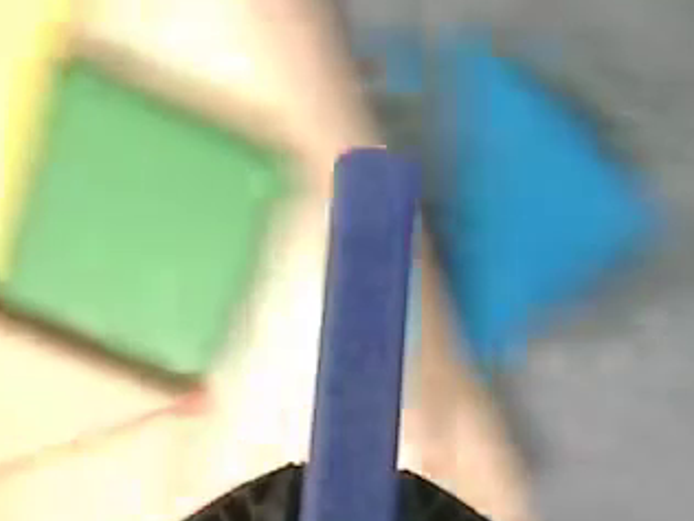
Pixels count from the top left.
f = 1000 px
Q: what is distance of the lighter blue triangle to the camera
(in millimetres)
A: 142 millimeters
Q: To grasp the green square, what opening width is needed? (in millimetres)
A: 35 millimeters
Q: The green square at x=132, y=216 is how far from the lighter blue triangle at x=528, y=207? (in millimetres)
A: 57 millimeters
